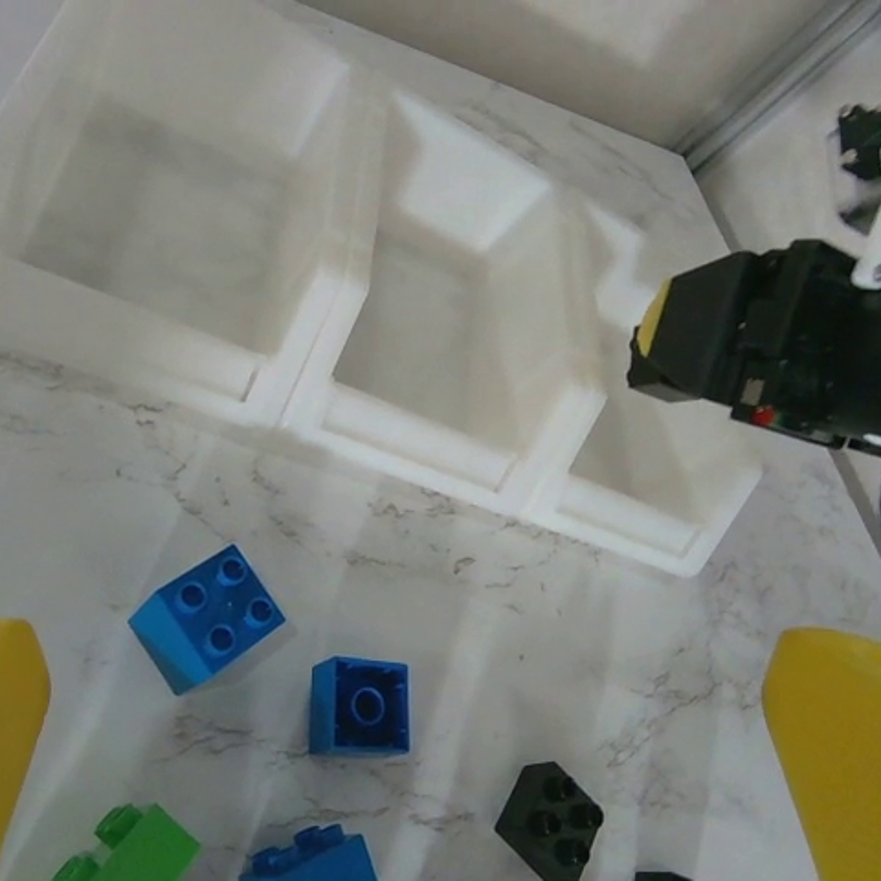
A bar sliding in from the right side of the image would reach which one last, the upturned blue lego at 360,707 or the black lego at 551,819? The upturned blue lego
Reading the image from right to left, which do you come to first, the black lego at 551,819 or the green lego at 129,848? The black lego
If the green lego at 129,848 were knocked straight sideways toward the farther of the photo's left and right edges, which edge would it head for, right or left? Right
If a gradient fades the image to black at its top edge, which of the upturned blue lego at 360,707 or the green lego at 129,848 would be dimmed more? The upturned blue lego
